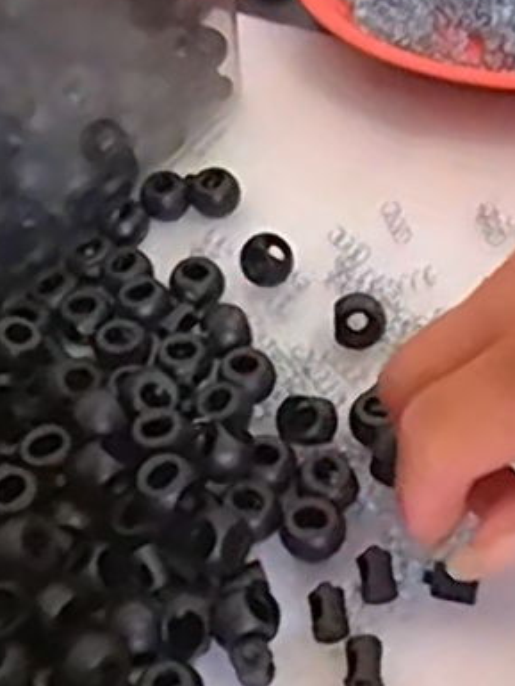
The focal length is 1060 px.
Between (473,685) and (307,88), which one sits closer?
(473,685)

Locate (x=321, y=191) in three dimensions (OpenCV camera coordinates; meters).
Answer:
(0.024, -0.055, 0.385)

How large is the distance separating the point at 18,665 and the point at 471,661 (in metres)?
0.113

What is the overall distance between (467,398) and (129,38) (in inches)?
8.31

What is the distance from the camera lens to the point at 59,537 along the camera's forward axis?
0.937 ft

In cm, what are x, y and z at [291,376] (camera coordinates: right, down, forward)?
(1.1, 1.0, 32.7)

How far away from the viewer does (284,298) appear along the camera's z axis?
1.140 ft

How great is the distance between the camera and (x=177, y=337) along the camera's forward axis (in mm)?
337

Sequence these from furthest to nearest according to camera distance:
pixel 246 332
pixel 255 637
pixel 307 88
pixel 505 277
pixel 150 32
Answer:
1. pixel 307 88
2. pixel 150 32
3. pixel 246 332
4. pixel 255 637
5. pixel 505 277

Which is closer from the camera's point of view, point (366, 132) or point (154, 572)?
point (154, 572)

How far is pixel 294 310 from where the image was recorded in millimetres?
343

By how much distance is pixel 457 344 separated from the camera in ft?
0.761

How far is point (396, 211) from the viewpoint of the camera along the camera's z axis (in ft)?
1.205

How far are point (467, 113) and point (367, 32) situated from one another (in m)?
0.050

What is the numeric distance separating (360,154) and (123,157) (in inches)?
3.42

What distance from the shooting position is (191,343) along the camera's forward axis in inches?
13.14

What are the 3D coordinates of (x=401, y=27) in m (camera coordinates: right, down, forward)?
(0.057, -0.124, 0.414)

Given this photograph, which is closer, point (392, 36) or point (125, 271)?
point (125, 271)

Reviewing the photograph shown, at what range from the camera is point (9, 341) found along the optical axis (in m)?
0.326

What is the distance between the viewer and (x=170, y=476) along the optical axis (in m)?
0.284

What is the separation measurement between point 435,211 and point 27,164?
13.7 centimetres

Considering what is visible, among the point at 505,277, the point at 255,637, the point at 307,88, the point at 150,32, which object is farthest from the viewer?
the point at 307,88

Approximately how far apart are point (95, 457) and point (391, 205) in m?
0.143
